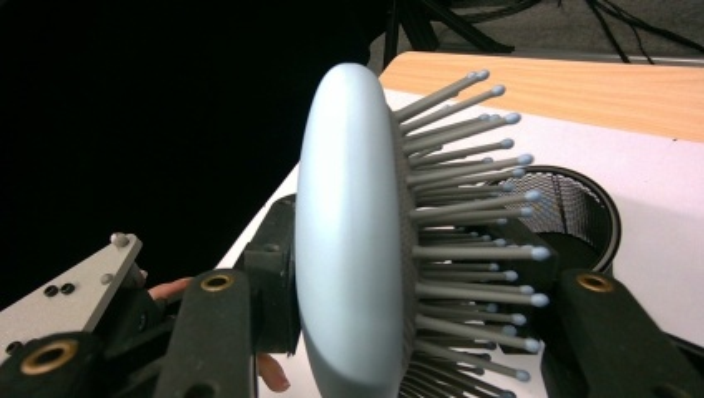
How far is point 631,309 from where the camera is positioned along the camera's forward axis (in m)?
0.062

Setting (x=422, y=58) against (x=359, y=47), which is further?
(x=359, y=47)

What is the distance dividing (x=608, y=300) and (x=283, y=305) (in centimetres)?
6.1

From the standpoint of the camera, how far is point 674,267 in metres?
0.252

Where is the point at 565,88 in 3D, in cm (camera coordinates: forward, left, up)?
(40.0, -23.9, 12.3)

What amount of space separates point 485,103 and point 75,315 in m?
0.437

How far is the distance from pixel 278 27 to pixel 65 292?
1240 millimetres

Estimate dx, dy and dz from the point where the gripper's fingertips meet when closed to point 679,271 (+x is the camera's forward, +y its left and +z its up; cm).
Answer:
(13.7, -22.0, -4.4)

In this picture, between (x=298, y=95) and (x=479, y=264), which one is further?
(x=298, y=95)

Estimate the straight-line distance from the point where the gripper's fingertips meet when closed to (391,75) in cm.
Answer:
51.7

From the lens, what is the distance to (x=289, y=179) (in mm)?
537

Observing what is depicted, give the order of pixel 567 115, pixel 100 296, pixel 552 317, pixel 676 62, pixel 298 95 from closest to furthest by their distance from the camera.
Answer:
pixel 552 317 < pixel 100 296 < pixel 567 115 < pixel 676 62 < pixel 298 95

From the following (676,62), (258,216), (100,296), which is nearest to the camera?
(100,296)

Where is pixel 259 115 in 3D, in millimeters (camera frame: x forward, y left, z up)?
(1226, 310, 283)

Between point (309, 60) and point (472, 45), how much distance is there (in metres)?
0.672

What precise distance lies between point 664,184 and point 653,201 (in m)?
0.017

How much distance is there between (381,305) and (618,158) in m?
0.341

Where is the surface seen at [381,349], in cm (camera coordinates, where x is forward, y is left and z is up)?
(6.1, -0.5, -2.6)

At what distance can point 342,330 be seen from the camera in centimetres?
6.0

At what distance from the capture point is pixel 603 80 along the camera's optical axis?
0.381 meters

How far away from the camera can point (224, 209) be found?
1.192 meters

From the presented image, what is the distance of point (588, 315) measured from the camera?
61 mm

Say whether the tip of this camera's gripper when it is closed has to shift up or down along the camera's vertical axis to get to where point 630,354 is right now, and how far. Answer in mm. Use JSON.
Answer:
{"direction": "down", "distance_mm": 17}

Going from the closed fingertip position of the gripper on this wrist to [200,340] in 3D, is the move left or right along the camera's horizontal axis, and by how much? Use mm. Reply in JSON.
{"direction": "left", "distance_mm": 32}

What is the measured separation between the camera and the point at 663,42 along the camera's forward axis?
3.454 feet

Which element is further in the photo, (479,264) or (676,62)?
(676,62)

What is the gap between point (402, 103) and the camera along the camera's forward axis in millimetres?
500
